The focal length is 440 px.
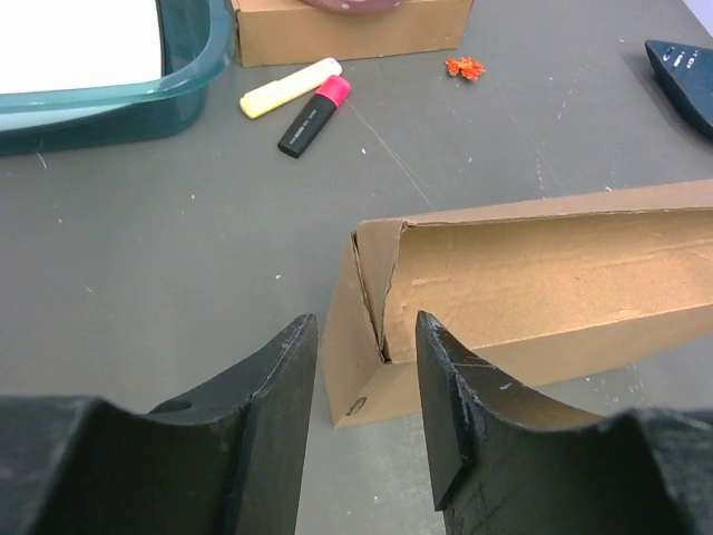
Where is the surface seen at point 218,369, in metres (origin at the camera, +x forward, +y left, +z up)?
(0.327, 0.108, -0.076)

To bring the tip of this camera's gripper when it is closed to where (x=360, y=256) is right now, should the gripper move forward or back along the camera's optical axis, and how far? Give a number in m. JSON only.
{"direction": "forward", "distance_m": 0.032}

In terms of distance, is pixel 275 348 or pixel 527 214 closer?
pixel 275 348

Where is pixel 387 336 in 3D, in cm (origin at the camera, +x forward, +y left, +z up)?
(17.1, -1.0, -2.7)

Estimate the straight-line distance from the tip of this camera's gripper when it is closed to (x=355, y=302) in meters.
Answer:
0.043

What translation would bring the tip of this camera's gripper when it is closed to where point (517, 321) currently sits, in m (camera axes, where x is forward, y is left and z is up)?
(0.035, -0.065, -0.003)

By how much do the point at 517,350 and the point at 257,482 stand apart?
15.2 cm

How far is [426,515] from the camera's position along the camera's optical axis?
30.3 cm

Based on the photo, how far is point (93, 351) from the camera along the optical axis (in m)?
0.316

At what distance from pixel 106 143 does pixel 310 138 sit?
7.17 inches

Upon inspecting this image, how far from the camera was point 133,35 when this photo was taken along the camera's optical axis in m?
0.379

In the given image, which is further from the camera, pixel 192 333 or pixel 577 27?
pixel 577 27

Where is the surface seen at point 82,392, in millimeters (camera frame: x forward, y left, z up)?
(304, 197, -88)

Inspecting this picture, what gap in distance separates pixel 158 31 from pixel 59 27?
86 millimetres

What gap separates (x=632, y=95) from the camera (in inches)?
21.58

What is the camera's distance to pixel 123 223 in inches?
14.20

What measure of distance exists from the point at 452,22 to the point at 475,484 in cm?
53.3

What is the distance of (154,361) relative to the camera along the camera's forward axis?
321 mm

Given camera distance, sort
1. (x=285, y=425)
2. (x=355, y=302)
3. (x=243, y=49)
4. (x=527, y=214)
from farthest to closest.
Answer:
(x=243, y=49), (x=355, y=302), (x=527, y=214), (x=285, y=425)

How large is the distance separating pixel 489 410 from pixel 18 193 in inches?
16.81

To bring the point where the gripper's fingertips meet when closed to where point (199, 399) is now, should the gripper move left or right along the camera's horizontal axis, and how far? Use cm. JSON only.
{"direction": "left", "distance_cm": 3.0}

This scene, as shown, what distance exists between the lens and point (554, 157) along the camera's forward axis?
47.8 cm

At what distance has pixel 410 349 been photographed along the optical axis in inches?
6.76

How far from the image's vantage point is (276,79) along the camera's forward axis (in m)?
0.456

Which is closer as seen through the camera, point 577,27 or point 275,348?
point 275,348

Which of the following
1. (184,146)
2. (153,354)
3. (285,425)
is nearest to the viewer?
(285,425)

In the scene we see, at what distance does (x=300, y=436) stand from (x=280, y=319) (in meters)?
0.241
